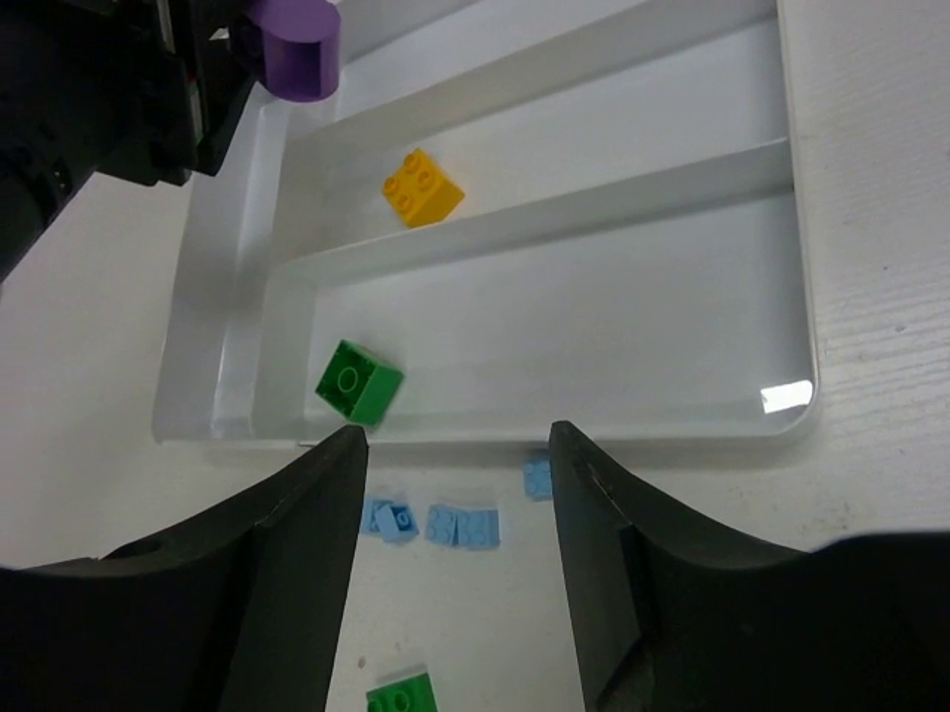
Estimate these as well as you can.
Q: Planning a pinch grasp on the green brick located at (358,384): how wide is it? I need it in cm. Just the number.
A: 3.7
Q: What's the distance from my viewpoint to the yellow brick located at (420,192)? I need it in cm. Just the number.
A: 30.0
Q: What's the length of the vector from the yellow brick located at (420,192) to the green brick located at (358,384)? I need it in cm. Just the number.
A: 10.3
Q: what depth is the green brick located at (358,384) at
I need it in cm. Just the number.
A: 29.2
